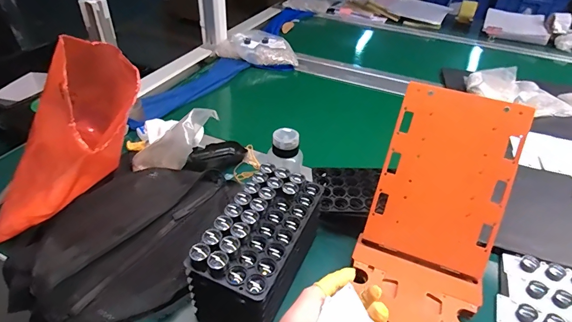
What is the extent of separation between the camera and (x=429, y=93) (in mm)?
478

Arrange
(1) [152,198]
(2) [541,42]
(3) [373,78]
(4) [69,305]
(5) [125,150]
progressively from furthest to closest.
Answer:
(2) [541,42] → (3) [373,78] → (5) [125,150] → (1) [152,198] → (4) [69,305]

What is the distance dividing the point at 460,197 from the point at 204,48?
91.9 centimetres

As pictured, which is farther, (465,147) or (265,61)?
(265,61)

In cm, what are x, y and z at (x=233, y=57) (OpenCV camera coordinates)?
(-15.7, -31.1, 104.5)

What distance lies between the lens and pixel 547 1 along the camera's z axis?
2.10 metres

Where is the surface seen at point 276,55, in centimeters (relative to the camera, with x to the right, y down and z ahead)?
(-2.8, -30.6, 101.5)

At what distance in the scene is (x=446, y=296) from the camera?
446mm

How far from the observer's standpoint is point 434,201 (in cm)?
47.5

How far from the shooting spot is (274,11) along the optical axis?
1.44 meters

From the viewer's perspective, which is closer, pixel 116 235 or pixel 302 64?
pixel 116 235

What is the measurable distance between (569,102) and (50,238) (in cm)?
115.5

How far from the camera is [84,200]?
20.46 inches

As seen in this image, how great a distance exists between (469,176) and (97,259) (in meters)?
0.52

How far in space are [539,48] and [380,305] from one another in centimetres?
135.7

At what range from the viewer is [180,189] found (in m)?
0.57

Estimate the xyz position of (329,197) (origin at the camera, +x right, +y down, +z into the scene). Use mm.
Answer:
(68, 57, 541)

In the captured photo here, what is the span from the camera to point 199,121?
61.8cm

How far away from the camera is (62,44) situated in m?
0.47

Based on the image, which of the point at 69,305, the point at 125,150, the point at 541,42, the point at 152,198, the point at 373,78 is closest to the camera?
the point at 69,305

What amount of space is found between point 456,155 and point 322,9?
3.763 ft

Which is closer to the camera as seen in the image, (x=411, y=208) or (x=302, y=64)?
(x=411, y=208)

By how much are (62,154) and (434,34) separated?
1.35 meters
